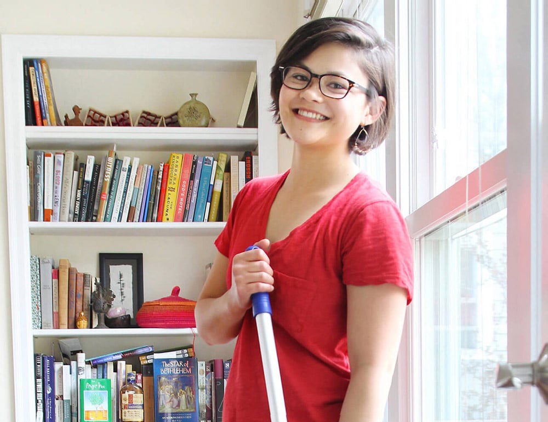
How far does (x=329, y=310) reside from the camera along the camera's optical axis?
1.02 meters

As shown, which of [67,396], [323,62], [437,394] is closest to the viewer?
[323,62]

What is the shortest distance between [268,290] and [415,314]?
2.29 feet

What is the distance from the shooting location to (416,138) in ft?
5.43

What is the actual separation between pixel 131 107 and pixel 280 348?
2319 mm

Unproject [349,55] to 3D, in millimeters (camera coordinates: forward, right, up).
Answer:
(1093, 115, 236)

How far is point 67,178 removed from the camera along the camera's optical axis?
117 inches

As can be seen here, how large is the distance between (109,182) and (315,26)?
2.02 m

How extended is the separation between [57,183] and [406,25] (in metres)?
1.77

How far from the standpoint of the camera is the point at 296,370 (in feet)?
3.35

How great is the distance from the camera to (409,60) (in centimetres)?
171

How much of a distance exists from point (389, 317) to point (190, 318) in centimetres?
204

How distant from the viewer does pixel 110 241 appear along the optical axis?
3115 millimetres

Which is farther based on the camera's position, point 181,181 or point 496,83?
point 181,181

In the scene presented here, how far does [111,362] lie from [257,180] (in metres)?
1.90

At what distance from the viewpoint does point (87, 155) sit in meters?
3.17

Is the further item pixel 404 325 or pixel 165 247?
pixel 165 247

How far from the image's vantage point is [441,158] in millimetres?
1551

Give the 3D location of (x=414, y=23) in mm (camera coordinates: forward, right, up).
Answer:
(1685, 329, 439)

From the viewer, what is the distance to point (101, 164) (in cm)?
302

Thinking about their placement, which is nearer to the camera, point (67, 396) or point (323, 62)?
point (323, 62)

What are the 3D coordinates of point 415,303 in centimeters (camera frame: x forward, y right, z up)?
(162, 32, -21)

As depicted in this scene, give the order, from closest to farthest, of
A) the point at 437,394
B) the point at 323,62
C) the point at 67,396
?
the point at 323,62 < the point at 437,394 < the point at 67,396
